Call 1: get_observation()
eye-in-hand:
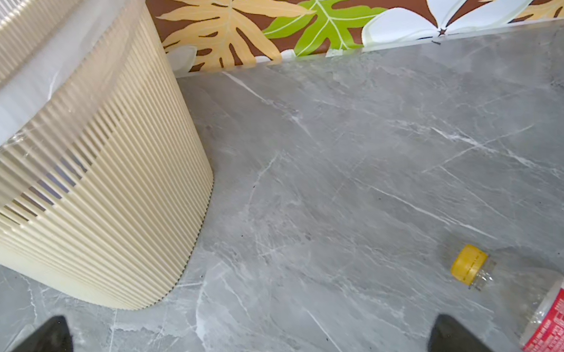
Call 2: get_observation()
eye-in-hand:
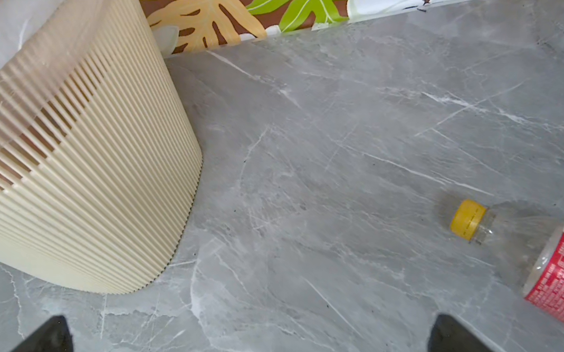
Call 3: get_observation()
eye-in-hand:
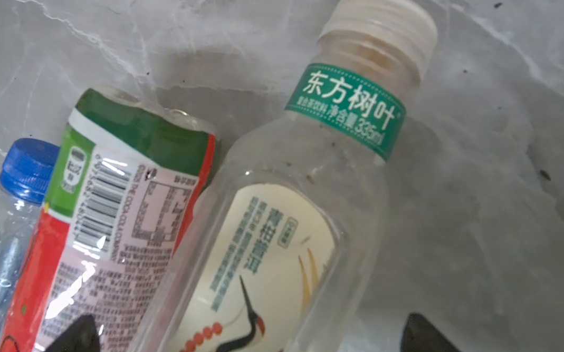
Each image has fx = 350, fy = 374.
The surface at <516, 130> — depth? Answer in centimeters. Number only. 14.8
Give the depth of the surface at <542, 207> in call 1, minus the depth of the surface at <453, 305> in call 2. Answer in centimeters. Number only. 5.9
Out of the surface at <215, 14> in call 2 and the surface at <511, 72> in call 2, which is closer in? surface at <511, 72> in call 2
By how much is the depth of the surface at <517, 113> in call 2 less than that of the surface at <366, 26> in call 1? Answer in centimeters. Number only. 14.3
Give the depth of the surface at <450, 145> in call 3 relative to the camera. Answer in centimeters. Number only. 15.2
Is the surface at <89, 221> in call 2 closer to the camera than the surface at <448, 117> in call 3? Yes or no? No
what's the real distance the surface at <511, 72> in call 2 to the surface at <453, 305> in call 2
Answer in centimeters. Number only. 26.9
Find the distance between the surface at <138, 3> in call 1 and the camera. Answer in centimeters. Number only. 25.8
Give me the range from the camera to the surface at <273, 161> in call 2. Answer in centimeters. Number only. 42.2
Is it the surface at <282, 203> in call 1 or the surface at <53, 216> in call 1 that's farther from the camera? surface at <282, 203> in call 1
